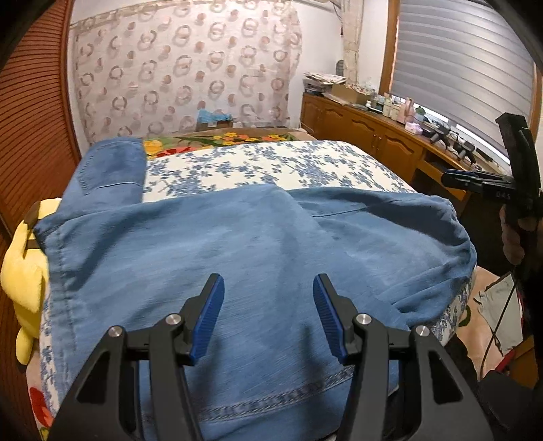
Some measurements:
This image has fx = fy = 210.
A straight line from the soft blue denim pants seen at (238,257) to the spot at (357,69) would be 228 centimeters long.
From the camera's viewpoint, the closer of the spot at (373,136) and the soft blue denim pants seen at (238,257) is the soft blue denim pants seen at (238,257).
The spot at (380,92) has a depth from the camera of 147 centimeters.
As for the spot at (315,359) and the spot at (357,69), the farther away is the spot at (357,69).
Between the spot at (376,146) and the spot at (315,359), the distance is 159 centimeters.
The estimated depth of the spot at (376,146) from the camera is 133 centimeters.
Looking through the camera, the spot at (149,175) is about 32 centimeters away.
The actual distance between the spot at (380,92) and the spot at (187,64) is close to 178 centimeters.
